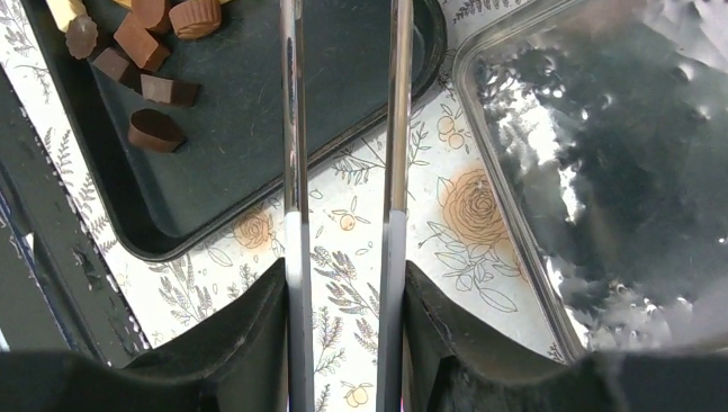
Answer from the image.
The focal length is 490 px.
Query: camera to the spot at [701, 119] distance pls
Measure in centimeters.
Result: About 22.4 cm.
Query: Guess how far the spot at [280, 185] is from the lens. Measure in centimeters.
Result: About 28.4 cm.
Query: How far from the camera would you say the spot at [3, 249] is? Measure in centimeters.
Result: About 37.7 cm.
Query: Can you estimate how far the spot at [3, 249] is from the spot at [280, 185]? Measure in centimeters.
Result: About 26.1 cm.
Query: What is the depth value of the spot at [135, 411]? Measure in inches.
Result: About 1.8 in.
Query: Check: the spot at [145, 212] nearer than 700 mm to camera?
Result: Yes.
